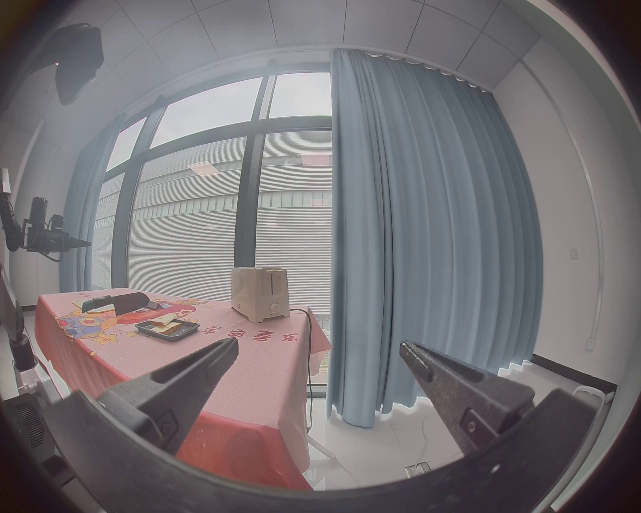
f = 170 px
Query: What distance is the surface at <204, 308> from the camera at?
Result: I'd say 58.7 centimetres.
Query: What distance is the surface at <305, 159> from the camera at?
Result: I'd say 110.6 centimetres.
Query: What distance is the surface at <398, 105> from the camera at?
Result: I'd say 93.2 centimetres.
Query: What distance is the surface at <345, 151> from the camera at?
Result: I'd say 89.0 centimetres.
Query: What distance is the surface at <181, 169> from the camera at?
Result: I'd say 115.5 centimetres.
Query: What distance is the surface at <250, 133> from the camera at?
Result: I'd say 107.4 centimetres.
